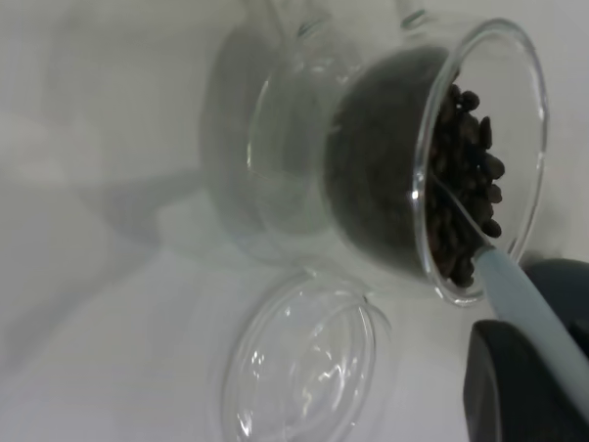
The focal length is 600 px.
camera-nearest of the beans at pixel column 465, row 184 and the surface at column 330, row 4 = The beans at pixel column 465, row 184.
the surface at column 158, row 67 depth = 7.6 inches.
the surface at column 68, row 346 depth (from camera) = 7.3 inches.
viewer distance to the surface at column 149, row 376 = 8.2 inches.
